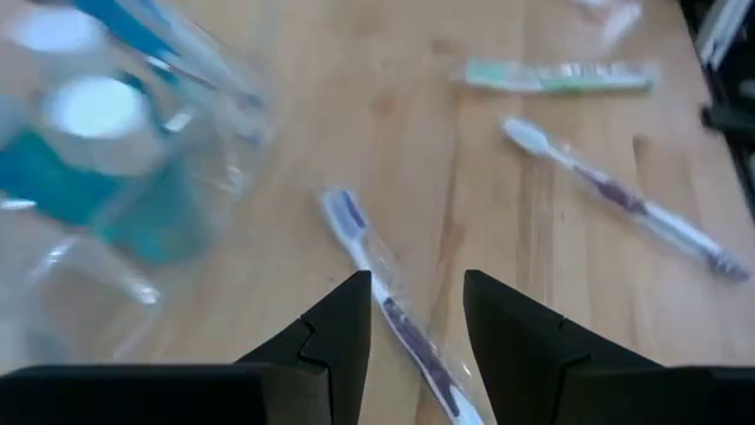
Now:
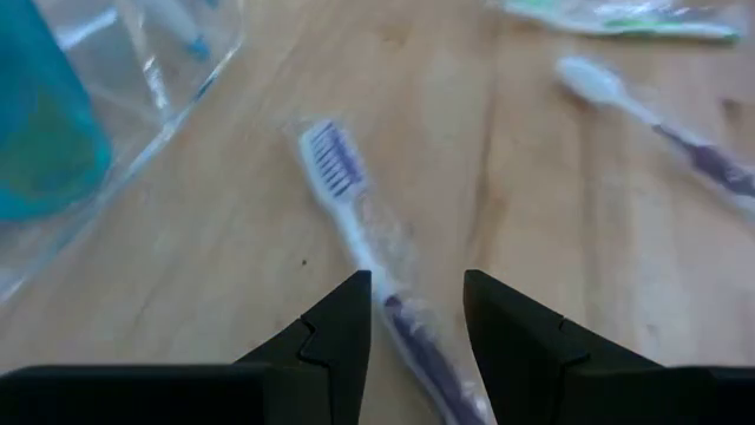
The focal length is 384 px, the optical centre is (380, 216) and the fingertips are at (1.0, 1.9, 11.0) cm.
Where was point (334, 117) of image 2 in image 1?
[342, 179]
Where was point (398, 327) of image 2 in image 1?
[392, 318]
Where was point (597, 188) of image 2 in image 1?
[531, 215]
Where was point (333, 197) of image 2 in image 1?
[348, 237]
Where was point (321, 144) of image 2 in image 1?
[338, 203]
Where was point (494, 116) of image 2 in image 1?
[457, 167]
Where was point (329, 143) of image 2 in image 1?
[343, 202]
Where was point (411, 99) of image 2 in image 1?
[395, 159]
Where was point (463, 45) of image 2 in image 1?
[433, 110]
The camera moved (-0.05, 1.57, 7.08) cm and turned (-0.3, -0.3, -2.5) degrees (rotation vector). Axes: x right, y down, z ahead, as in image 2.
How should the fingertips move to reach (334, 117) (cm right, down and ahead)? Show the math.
In image 1: (342, 179)
Lens distortion: small
Corrected for the turn = (342, 179) rotated by (0.3, 0.3, 2.5) degrees = (346, 175)
Disparity in y = 175 - 117 = 58 px
Pixels from centre = 175 - 216 = -41 px
Depth = (focal length * move down - pixels from centre * move ahead) / disparity = (384 * 1.57 - (-41) * 7.08) / 58 = (602.88 - (-290.28)) / 58 = 893.16 / 58 = 15.4 cm
Right of the camera = (x - centre x) * depth / focal length = (334 - 380) * 15.4 / 384 = -1.8 cm
Down from the camera = (y - centre y) * depth / focal length = (117 - 216) * 15.4 / 384 = -4.0 cm
From the fingertips = (right, down, depth) - fingertips = (-1.8, -4.0, 15.4) - (1.0, 1.9, 11.0) = (-2.8, -5.9, 4.4) cm
Would the fingertips close on that exact spot? no
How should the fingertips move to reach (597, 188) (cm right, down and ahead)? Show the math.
In image 1: (531, 215)
Lens distortion: small
Corrected for the turn = (531, 215) rotated by (0.3, 0.3, 2.5) degrees = (533, 220)
Disparity in x = 533 - 597 = -64 px
Pixels from centre = 533 - 380 = 153 px
Depth = (focal length * move right - pixels from centre * move ahead) / disparity = (384 * (-0.05) - 153 * 7.08) / (-64) = (-19.2 - 1083.24) / (-64) = -1102.44 / (-64) = 17.2 cm
Right of the camera = (x - centre x) * depth / focal length = (597 - 380) * 17.2 / 384 = 9.7 cm
Down from the camera = (y - centre y) * depth / focal length = (188 - 216) * 17.2 / 384 = -1.3 cm
From the fingertips = (right, down, depth) - fingertips = (9.7, -1.3, 17.2) - (1.0, 1.9, 11.0) = (8.7, -3.2, 6.2) cm
Would the fingertips close on that exact spot? no
